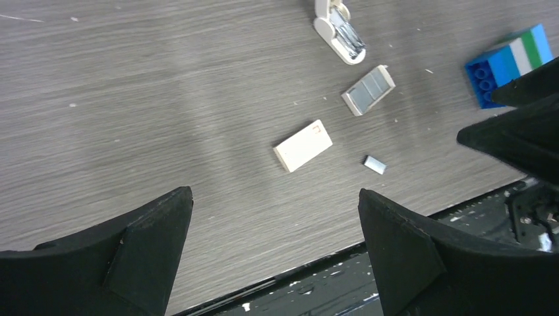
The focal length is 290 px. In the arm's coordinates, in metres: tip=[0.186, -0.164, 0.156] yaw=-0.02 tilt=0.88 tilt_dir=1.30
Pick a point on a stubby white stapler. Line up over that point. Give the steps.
Stubby white stapler: pixel (332, 26)
Spot straight below the gripper: (234, 173)
Offset right in the image ≈ 0.095 m
Offset up in the image ≈ 0.148 m
Image right, in the arm's axes = (cos(yaw), sin(yaw)) = (cos(-0.02), sin(-0.02)) = (1.000, -0.020)
Image up, in the arm's axes = (-sin(yaw), cos(yaw)) = (0.020, 1.000)
Move = offset right × image right + offset up × image up = 0.095 × (1.000, -0.020) + 0.148 × (0.020, 1.000) = (0.098, 0.146) m
New position = tip + move = (0.186, -0.164) + (0.098, 0.146) = (0.284, -0.018) m
Length of the move = √(0.098² + 0.146²) = 0.176 m
Lined up to begin with (within 0.02 m)? 0.176 ≥ 0.02, so no
